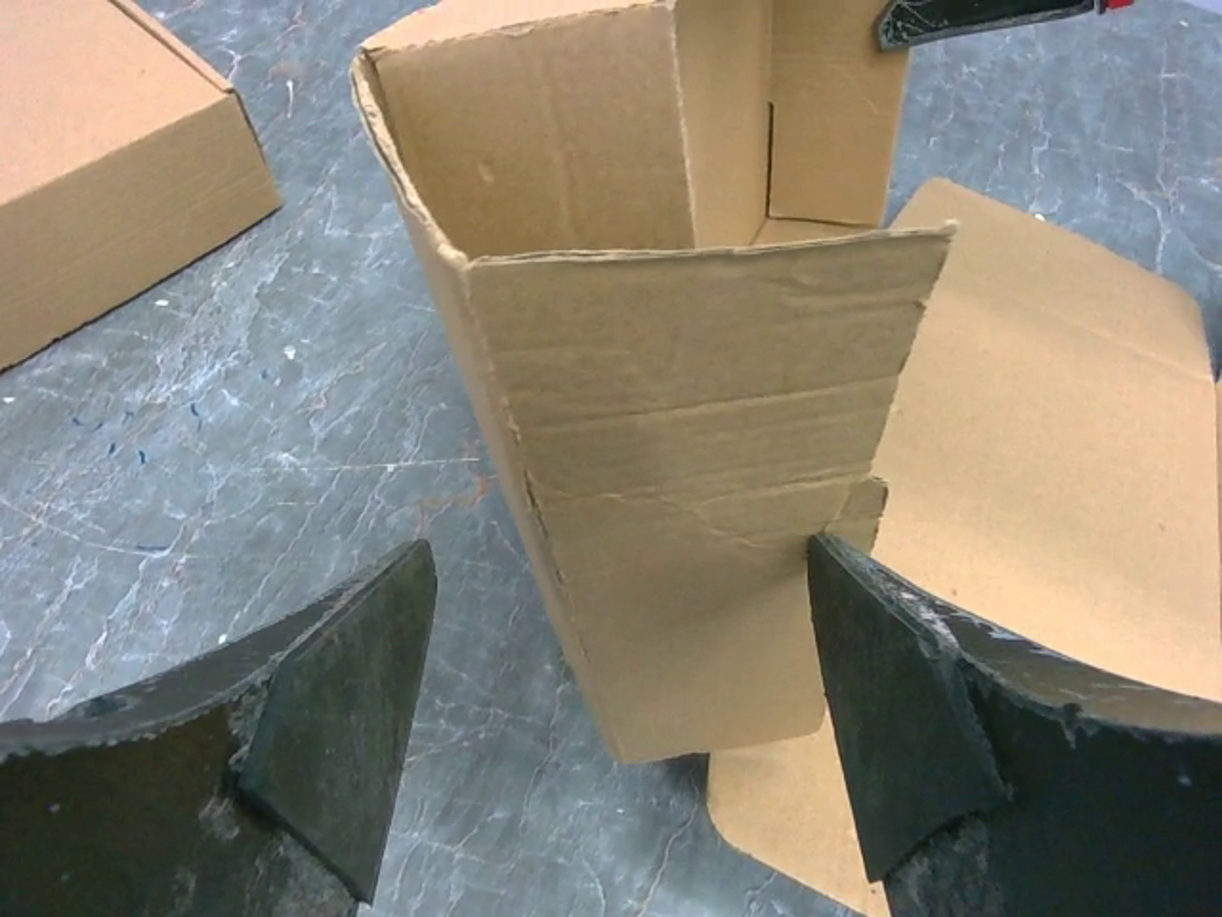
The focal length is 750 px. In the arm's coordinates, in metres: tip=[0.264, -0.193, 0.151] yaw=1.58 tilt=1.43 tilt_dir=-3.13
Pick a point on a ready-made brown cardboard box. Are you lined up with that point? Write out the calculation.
Ready-made brown cardboard box: pixel (680, 348)
Where the gripper would land, going straight down: (610, 553)
Offset right in the image: about 0.007 m
Offset up in the image: about 0.003 m
Image right, in the arm's axes = (cos(yaw), sin(yaw)) = (cos(1.58), sin(1.58)) = (-0.009, 1.000)
Image up, in the arm's axes = (-sin(yaw), cos(yaw)) = (-1.000, -0.009)
Move = offset right * image right + offset up * image up = 0.007 * (-0.009, 1.000) + 0.003 * (-1.000, -0.009) = (-0.003, 0.007) m
Target = tip + move = (0.264, -0.193) + (-0.003, 0.007) = (0.261, -0.186) m
Length of the move = sqrt((-0.003)^2 + 0.007^2) = 0.008 m
Lined up (within 0.02 m)? 0.008 < 0.02, so yes
